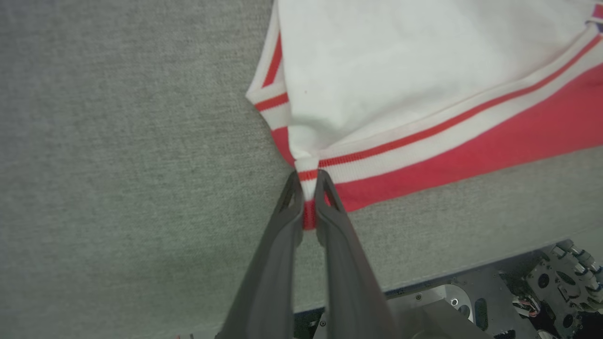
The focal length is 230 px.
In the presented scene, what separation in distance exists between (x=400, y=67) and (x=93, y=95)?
0.401 feet

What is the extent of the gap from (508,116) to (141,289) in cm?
19.1

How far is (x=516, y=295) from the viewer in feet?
1.275

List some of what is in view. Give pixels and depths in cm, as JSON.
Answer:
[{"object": "garment", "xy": [424, 85], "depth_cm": 9.5}]

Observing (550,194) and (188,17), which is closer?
(188,17)

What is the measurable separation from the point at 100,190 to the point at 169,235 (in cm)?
3.4

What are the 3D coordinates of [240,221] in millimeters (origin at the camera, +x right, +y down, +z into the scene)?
(-27, 27, 102)

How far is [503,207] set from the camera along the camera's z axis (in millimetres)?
117

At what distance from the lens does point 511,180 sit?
0.115m

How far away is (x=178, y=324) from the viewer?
0.361ft

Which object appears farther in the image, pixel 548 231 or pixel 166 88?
pixel 548 231

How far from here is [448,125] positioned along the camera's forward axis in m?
0.105

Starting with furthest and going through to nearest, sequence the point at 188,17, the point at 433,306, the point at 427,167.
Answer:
1. the point at 433,306
2. the point at 427,167
3. the point at 188,17

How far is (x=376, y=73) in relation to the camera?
0.092 meters

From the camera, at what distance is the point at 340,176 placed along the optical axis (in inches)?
4.08

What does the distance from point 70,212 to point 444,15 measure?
0.179 m

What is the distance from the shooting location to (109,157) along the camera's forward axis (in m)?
0.090

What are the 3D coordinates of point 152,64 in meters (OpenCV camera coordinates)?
(-0.057, -0.037, 0.087)
